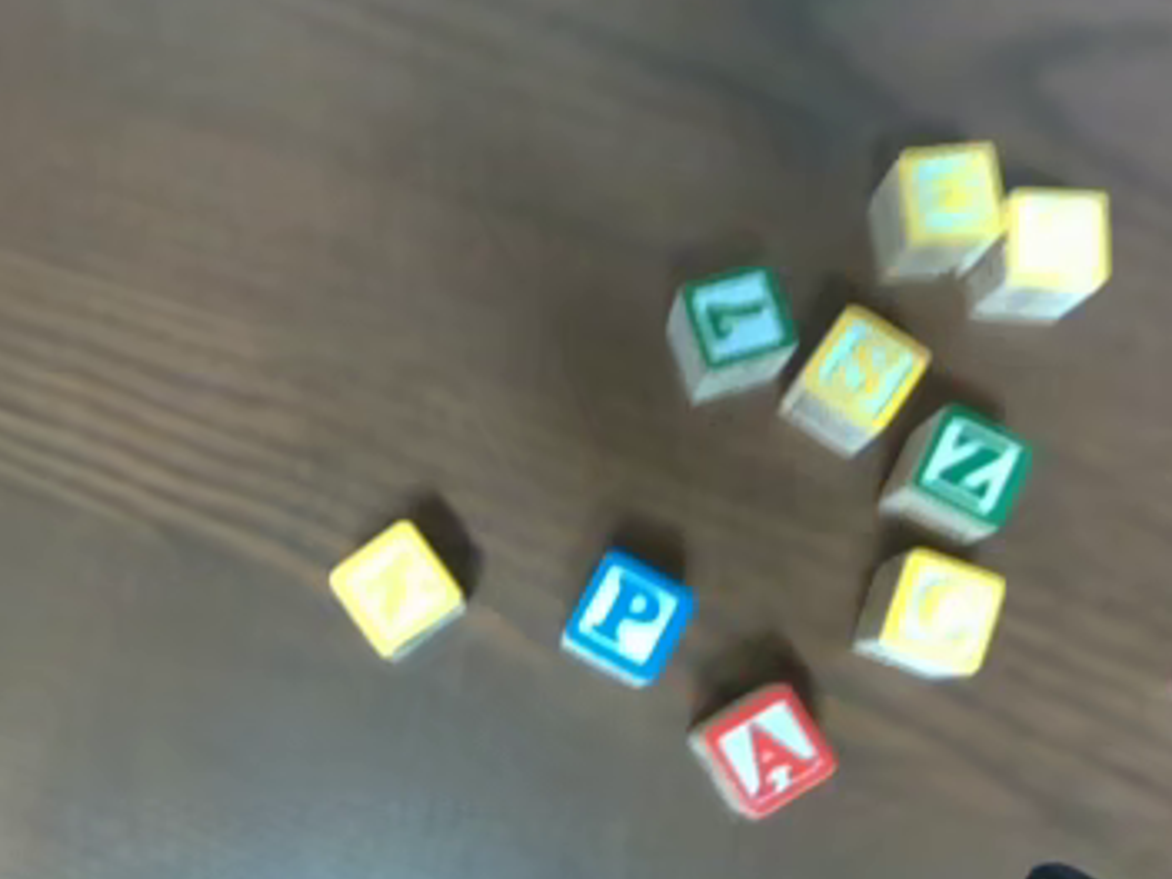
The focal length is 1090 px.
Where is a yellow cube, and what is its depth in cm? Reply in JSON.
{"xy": [394, 584], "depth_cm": 32.7}
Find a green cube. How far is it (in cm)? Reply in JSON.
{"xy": [963, 461], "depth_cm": 32.6}
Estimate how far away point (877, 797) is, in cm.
34.1
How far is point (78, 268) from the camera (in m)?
0.382
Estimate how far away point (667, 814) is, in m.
0.342
